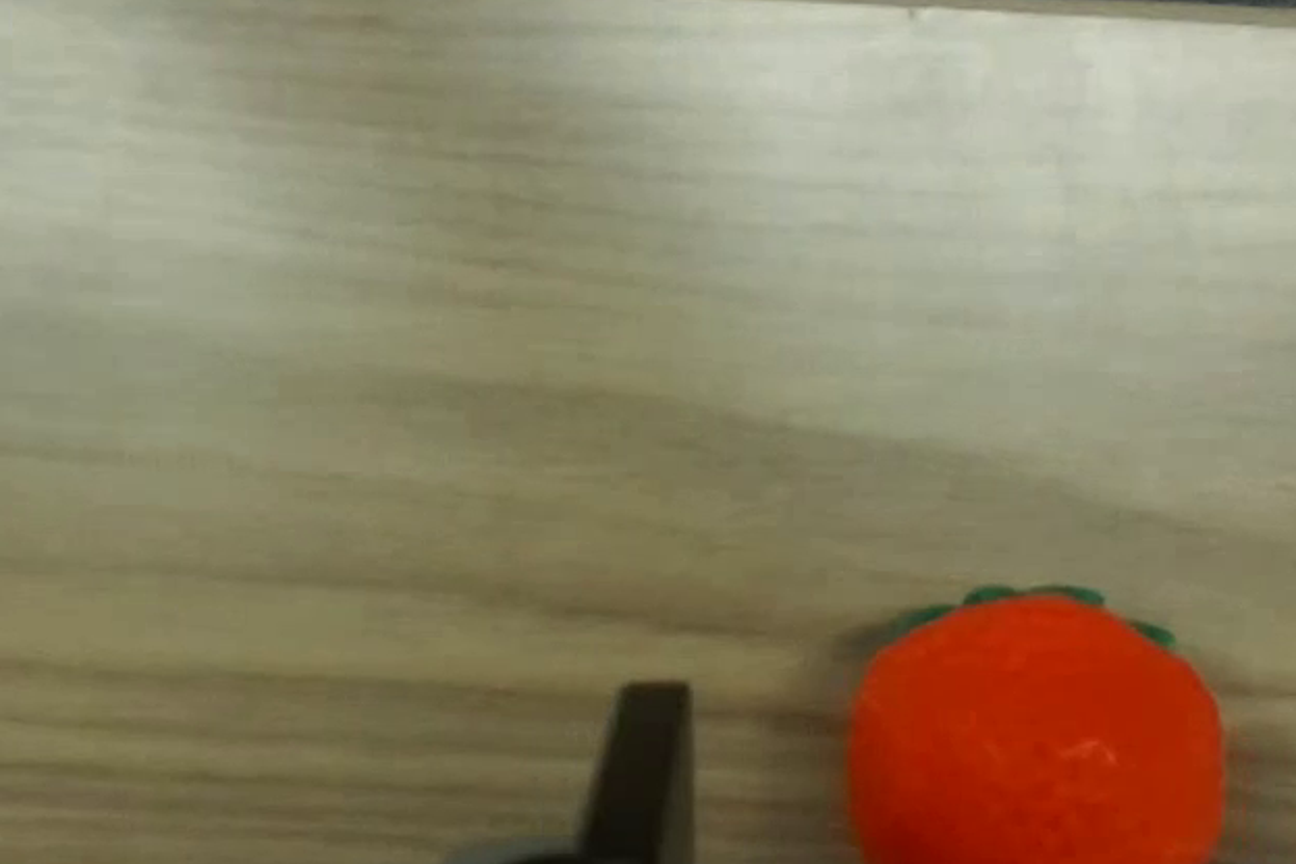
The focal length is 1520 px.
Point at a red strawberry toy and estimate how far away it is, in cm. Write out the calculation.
Location: (1039, 790)
Opposite edges: (846, 791), (1224, 791)
Size in the image = 1224 - 846 = 378 px
Physical size ≈ 4.4 cm
Distance = focal length * physical size / size in the image = 1520 * 4.4 / 378 = 17.7 cm
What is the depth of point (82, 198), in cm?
19.8
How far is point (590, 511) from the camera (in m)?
0.205
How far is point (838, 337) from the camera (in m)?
0.205
